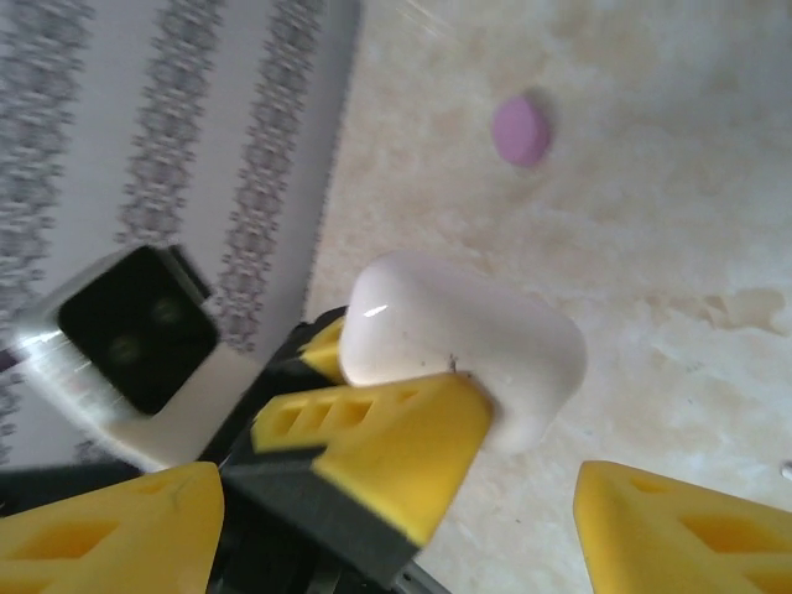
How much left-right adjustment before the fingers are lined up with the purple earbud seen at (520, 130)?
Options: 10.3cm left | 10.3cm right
10.3cm right
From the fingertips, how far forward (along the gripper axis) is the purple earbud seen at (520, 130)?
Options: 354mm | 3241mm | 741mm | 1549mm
354mm
